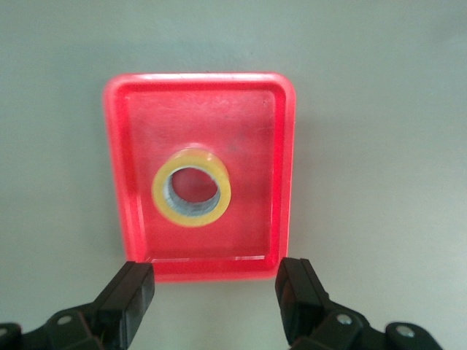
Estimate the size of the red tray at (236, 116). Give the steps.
Real size ≈ 33.0 cm
Edge pixels: (198, 74), (200, 279)
Size in the image = √((200 - 198)² + (279 - 74)²) = 205 px
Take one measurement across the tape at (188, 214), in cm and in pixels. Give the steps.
Real size ≈ 11.4 cm
Edge pixels: (152, 187), (230, 187)
Size in the image = 230 - 152 = 78 px
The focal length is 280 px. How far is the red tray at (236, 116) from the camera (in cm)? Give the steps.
Distance from the camera = focal length × real size / size in the image = 280 × 33.0 / 205 = 45.1 cm
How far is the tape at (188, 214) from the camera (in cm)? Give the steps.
Distance from the camera = focal length × real size / size in the image = 280 × 11.4 / 78 = 40.9 cm
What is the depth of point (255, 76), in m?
0.390
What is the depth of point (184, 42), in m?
0.394
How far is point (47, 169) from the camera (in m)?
0.441
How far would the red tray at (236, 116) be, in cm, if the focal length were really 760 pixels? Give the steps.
Distance from the camera = focal length × real size / size in the image = 760 × 33.0 / 205 = 122.3 cm
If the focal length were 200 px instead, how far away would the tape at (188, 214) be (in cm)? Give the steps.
Distance from the camera = focal length × real size / size in the image = 200 × 11.4 / 78 = 29.2 cm
